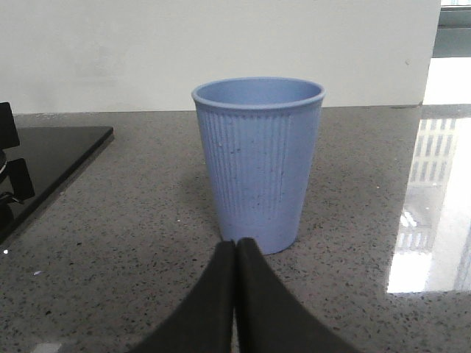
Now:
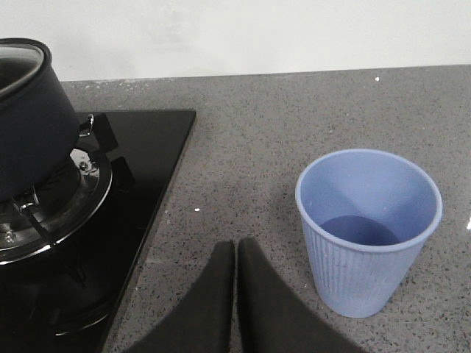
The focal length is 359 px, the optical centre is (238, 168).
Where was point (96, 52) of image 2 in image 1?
[16, 83]
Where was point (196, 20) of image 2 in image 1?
[122, 54]
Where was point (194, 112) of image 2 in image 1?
[111, 128]
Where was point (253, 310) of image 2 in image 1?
on the gripper
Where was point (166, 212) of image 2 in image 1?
[62, 193]
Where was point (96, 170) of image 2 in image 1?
out of view
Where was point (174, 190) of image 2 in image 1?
[75, 179]
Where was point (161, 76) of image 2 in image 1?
[82, 111]
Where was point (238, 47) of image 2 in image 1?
[161, 82]
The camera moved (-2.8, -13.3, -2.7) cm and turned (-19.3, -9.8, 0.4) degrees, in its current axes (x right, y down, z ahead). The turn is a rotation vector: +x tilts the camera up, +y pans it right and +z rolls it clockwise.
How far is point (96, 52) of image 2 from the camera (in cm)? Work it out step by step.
Match in image 1: (16, 83)
Lens distortion: small
Corrected for the turn = (16, 83) rotated by (19.3, 9.8, -0.4) degrees = (68, -45)
Disparity in y = -45 - 52 = -97 px
Pixels from centre = -45 - 168 = -213 px
Depth = (focal length * move down - pixels from centre * move ahead) / disparity = (359 * (-13.3) - (-213) * (-2.7)) / (-97) = (-4774.7 - 575.1) / (-97) = -5349.8 / (-97) = 55.2 cm
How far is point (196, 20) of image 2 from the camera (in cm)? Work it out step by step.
Match in image 1: (122, 54)
Lens distortion: small
Corrected for the turn = (122, 54) rotated by (19.3, 9.8, -0.4) degrees = (171, -92)
Disparity in y = -92 - 20 = -112 px
Pixels from centre = -92 - 168 = -260 px
Depth = (focal length * move down - pixels from centre * move ahead) / disparity = (359 * (-13.3) - (-260) * (-2.7)) / (-112) = (-4774.7 - 702) / (-112) = -5476.7 / (-112) = 48.9 cm
